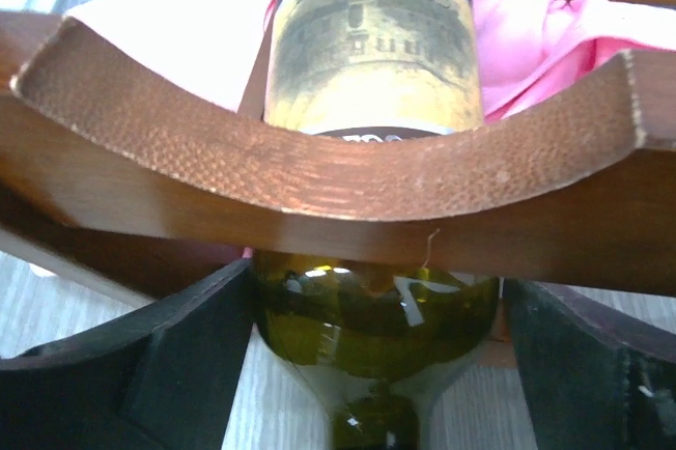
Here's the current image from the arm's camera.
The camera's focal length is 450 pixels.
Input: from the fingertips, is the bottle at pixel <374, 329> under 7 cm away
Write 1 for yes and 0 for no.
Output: 1
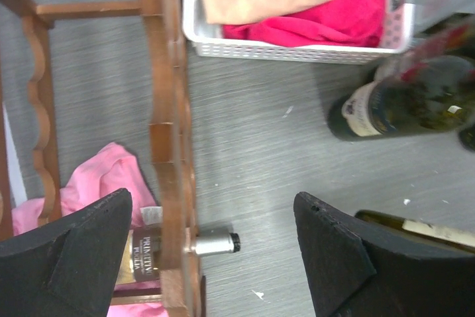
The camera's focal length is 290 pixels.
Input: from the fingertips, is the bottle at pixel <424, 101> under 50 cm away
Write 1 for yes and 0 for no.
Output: 1
